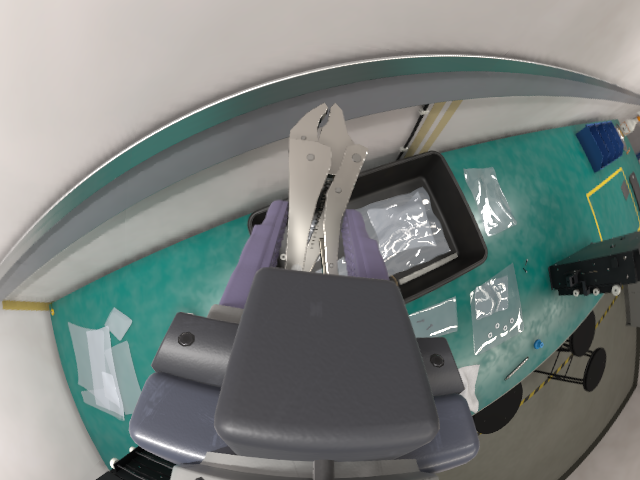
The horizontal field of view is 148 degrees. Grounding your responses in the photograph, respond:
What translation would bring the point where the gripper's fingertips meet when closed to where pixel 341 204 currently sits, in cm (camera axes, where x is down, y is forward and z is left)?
(-0.7, -0.5, -1.7)

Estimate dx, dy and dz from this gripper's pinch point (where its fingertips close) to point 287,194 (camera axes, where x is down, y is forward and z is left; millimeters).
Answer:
(-76, 325, 63)

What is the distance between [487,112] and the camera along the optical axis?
382 millimetres

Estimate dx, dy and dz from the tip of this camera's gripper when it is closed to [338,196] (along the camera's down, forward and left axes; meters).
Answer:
(-0.013, -0.005, -0.015)

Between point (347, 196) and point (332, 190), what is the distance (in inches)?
0.43

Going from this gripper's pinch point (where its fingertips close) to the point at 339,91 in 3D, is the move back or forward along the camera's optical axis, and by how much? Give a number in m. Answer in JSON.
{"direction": "forward", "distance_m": 0.073}

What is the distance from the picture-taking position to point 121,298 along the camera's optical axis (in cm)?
45.4

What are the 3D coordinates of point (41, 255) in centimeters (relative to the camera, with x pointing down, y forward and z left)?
(2.8, 24.4, 50.9)

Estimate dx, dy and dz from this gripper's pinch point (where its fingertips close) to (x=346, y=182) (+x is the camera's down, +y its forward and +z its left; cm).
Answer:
(-2.3, -0.3, -2.1)

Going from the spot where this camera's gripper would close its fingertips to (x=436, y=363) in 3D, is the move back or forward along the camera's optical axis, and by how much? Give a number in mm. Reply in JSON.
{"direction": "back", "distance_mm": 111}

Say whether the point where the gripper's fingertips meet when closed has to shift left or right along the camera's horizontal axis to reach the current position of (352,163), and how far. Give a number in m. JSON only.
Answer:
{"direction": "right", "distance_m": 0.026}

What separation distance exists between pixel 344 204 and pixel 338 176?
20 millimetres

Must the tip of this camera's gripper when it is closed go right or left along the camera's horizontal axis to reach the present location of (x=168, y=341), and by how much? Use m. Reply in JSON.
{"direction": "left", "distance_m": 0.036}

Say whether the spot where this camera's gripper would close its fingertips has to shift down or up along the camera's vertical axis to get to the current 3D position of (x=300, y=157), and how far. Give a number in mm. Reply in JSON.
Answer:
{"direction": "up", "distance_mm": 40}

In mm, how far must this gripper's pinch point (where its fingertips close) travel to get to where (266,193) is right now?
310

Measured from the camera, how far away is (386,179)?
455mm

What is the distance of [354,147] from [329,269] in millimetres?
87

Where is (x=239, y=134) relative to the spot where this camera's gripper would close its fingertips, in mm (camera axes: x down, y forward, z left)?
(-104, 88, 89)

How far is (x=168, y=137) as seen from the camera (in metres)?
0.205

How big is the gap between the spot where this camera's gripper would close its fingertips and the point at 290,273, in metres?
0.121
